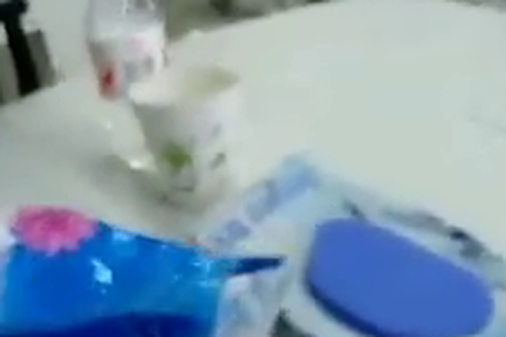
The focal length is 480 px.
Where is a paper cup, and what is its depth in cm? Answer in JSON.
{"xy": [187, 108], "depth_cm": 27.7}
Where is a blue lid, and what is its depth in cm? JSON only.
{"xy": [383, 284], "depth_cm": 23.0}
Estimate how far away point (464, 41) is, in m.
0.593
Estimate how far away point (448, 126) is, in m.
0.382
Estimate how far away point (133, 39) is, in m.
0.321
